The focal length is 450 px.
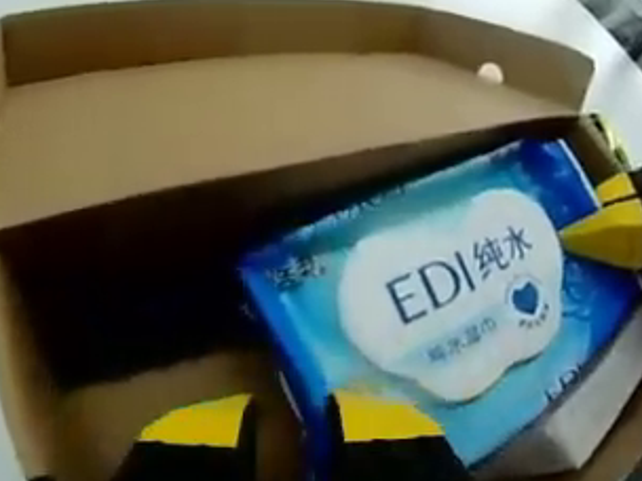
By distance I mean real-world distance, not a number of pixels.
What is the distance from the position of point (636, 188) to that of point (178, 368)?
0.747 feet

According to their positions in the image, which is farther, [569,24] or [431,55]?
[569,24]

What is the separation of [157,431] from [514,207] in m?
0.172

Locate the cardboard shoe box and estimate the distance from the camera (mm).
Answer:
(235, 131), 153 mm

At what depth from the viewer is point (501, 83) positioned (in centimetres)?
27.4

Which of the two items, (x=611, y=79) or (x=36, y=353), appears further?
(x=611, y=79)

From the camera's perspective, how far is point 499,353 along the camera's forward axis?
164 millimetres

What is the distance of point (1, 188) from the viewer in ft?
0.346

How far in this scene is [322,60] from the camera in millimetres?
269

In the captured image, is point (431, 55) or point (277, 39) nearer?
point (277, 39)

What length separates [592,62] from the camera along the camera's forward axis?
0.225 metres

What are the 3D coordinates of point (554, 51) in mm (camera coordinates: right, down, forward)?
(154, -118, 241)

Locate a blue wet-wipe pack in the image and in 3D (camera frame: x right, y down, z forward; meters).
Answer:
(446, 296), at (0.048, 0.022, 0.165)

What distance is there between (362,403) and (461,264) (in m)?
0.086

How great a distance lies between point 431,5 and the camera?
0.421m

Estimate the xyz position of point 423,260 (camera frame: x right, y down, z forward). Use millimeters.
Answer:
(39, 8, 168)

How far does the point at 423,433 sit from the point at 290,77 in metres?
0.190

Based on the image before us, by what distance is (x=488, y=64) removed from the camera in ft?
0.920

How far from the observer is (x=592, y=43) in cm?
59.6
